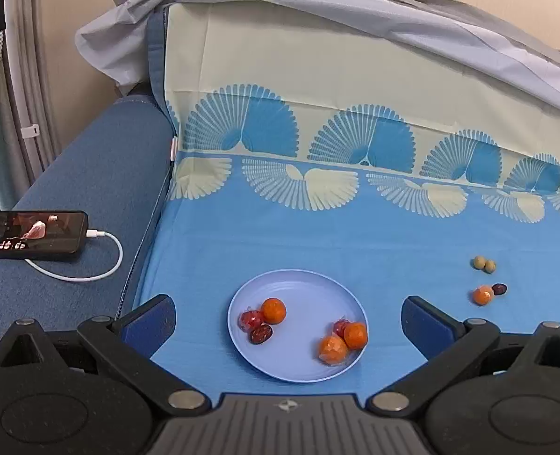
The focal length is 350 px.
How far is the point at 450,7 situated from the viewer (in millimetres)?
699

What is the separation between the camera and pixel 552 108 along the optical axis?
76.2cm

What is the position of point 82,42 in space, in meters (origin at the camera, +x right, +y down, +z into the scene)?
(-0.435, -0.396, 0.591)

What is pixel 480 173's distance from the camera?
2.820ft

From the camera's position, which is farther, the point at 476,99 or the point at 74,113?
the point at 74,113

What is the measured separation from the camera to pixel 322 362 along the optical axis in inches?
17.58

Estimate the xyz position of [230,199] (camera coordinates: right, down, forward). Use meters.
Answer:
(-0.104, -0.058, 0.728)

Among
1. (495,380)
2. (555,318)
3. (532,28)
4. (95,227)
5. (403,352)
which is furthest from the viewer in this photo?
(532,28)

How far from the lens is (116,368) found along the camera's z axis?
0.230 ft

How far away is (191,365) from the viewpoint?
0.422 meters

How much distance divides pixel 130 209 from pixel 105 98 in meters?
0.610

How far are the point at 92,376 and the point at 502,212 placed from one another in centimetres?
95.7

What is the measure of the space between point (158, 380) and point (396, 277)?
57.9cm

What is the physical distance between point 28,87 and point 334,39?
0.844m

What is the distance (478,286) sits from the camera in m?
0.582

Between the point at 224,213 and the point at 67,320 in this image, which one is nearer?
the point at 67,320

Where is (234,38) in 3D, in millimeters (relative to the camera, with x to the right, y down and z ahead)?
(-103, -411, 675)

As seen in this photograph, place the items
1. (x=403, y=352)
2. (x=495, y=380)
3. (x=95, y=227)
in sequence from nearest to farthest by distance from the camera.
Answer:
(x=495, y=380) < (x=95, y=227) < (x=403, y=352)

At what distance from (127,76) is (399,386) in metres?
0.852

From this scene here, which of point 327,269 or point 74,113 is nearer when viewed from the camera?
point 327,269

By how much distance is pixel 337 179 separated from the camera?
2.654 ft

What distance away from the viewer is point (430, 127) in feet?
2.606

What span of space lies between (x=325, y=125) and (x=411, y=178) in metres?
0.268
